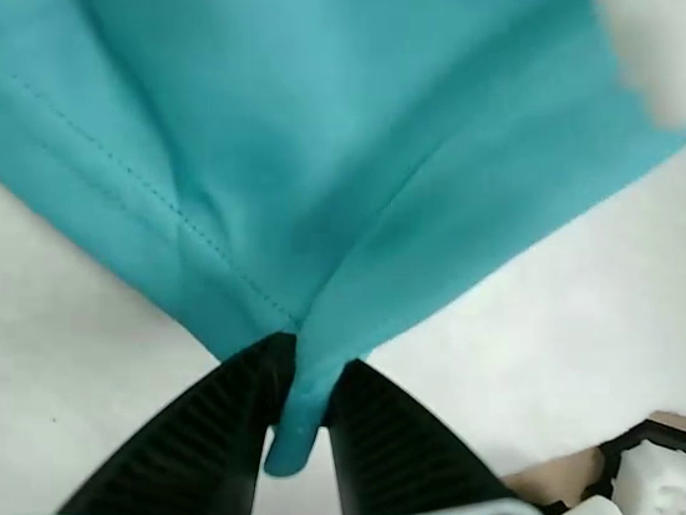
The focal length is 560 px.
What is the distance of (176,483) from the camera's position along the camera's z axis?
0.085 meters

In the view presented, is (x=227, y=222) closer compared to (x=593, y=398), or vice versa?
(x=227, y=222)

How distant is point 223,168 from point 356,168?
32mm

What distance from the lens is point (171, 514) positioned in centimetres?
7.9

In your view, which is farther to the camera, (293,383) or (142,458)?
(293,383)

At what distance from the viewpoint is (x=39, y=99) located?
12.1 cm

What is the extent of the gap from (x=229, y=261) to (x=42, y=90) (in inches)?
2.17

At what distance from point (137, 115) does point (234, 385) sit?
65 mm

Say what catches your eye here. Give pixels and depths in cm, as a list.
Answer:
- teal shirt (306, 161): 13.4 cm

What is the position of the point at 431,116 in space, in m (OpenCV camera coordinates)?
(0.021, -0.033, 0.133)

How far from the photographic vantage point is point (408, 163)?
0.137 m

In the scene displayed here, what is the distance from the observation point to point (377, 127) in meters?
0.134

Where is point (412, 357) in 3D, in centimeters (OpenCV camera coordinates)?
(2.0, 2.9, 16.5)

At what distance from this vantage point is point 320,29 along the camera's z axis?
0.121m

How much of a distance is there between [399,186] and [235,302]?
51 mm

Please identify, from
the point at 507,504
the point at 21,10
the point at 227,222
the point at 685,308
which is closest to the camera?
the point at 507,504

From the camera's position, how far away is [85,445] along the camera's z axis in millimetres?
168

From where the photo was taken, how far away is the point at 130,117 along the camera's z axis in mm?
126
